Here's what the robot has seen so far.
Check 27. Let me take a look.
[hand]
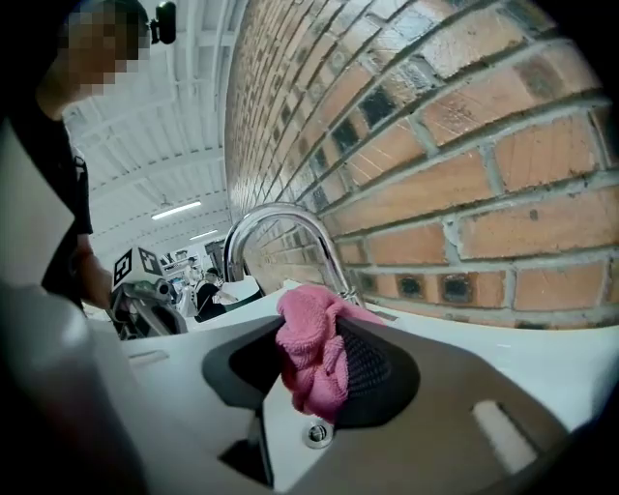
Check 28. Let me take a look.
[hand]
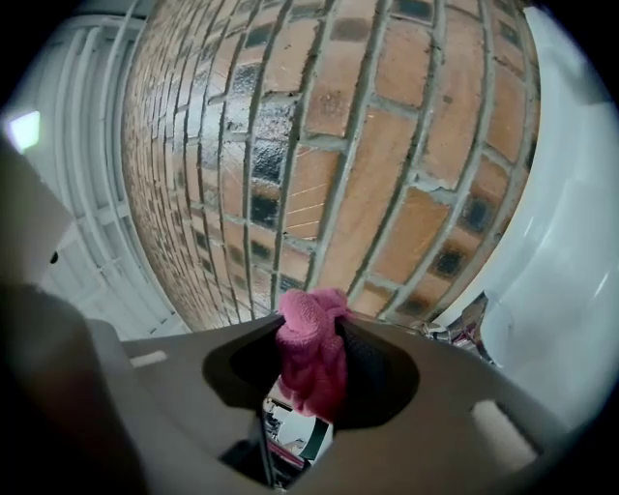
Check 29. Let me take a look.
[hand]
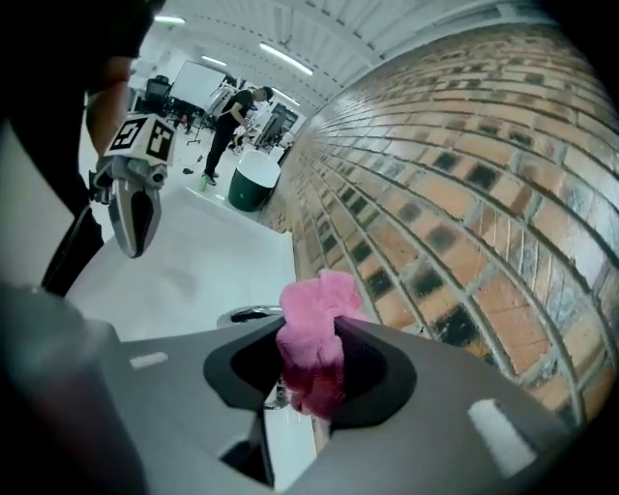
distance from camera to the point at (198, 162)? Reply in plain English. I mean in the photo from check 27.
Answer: Roughly 69.2 inches from the viewpoint.
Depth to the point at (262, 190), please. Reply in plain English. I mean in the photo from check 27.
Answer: That's 23.6 inches.
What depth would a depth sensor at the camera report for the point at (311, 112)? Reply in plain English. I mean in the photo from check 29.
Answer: That's 133.5 inches.
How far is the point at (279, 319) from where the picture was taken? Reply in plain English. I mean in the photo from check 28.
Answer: It's about 3.1 inches away.
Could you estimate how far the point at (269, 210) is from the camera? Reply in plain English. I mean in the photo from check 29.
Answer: Approximately 60.2 inches.
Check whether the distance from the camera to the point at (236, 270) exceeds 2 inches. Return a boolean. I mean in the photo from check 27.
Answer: true
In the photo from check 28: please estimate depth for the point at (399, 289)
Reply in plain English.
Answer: I'd estimate 6.7 inches.
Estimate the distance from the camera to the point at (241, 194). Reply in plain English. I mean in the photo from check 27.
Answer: Estimated at 43.9 inches.
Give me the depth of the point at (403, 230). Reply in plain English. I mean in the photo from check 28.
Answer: 5.5 inches.
